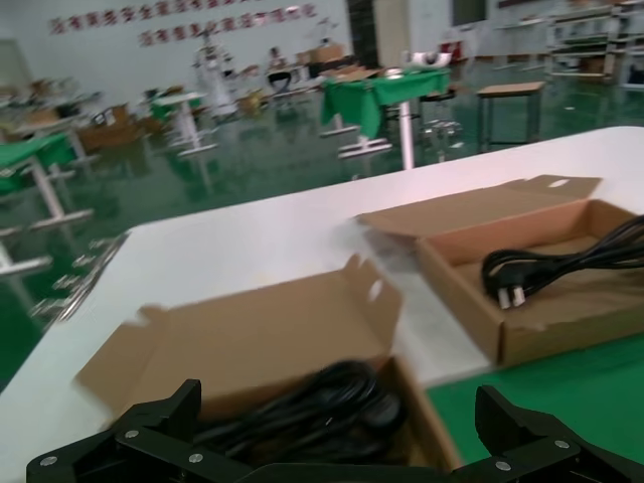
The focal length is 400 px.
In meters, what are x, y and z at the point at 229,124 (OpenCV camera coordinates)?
(-1.368, -1.760, 6.036)

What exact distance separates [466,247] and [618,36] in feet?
15.332

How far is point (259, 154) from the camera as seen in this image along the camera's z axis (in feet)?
13.876

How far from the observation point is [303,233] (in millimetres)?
641

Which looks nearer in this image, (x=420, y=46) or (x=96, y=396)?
(x=96, y=396)

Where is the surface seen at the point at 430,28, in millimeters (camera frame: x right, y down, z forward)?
(1512, -2870, 5338)

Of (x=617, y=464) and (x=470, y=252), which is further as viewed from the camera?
(x=470, y=252)

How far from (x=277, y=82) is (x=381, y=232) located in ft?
18.679

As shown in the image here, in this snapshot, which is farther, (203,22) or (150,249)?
(203,22)

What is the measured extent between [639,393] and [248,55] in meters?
6.137

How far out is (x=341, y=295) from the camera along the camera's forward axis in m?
0.455

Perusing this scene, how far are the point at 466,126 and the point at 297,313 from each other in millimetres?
3739

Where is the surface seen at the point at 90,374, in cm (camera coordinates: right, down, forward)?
(-19.7, 11.7, 33.7)

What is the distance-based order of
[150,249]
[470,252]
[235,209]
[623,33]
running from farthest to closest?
[623,33]
[235,209]
[150,249]
[470,252]

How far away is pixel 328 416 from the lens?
0.953 feet

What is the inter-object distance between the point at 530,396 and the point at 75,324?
20.78 inches

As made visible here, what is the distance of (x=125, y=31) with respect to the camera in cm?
536.4

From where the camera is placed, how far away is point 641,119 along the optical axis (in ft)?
9.543

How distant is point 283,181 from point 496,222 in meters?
2.911

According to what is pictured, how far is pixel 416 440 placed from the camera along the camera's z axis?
0.289m

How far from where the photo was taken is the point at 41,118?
4962mm

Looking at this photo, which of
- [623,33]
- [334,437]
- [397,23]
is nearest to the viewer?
[334,437]

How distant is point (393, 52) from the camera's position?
543.0cm
